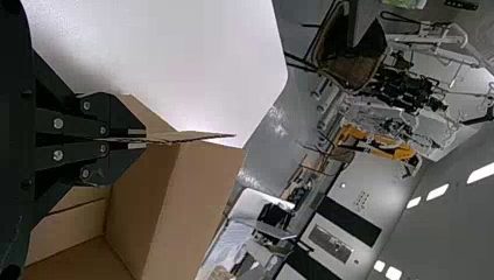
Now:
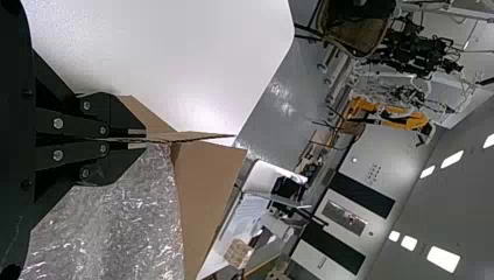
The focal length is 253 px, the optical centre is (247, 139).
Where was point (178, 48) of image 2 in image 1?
[176, 95]
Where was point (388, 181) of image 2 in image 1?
[375, 209]
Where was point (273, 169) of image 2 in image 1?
[260, 196]
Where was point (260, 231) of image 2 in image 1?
[243, 257]
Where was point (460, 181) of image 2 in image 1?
[445, 214]
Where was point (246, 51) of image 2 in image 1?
[240, 95]
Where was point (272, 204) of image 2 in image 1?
[257, 231]
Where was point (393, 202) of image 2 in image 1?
[379, 231]
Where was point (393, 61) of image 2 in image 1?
[383, 95]
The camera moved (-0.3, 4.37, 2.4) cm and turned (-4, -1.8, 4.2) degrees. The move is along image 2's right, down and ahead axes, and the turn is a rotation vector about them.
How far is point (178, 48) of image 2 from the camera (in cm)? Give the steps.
Same point in image 1: (176, 95)
Lens distortion: small
Without the rotation = (176, 95) rotated by (4, 1.8, -4.2) degrees = (180, 82)
Disparity in y = 82 - 48 = 34 px
Pixels from centre = 82 - 139 = -57 px
Depth = (focal length * move down - pixels from centre * move ahead) / disparity = (253 * 4.37 - (-57) * 2.4) / 34 = (1105.61 - (-136.8)) / 34 = 1242.41 / 34 = 36.5 cm
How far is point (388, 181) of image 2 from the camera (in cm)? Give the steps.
Same point in image 1: (375, 209)
Lens distortion: small
Without the rotation = (375, 209) rotated by (4, 1.8, -4.2) degrees = (387, 182)
Disparity in x = 387 - 388 = -1 px, too small to triangulate
Depth by eye ≈ 816.7 cm
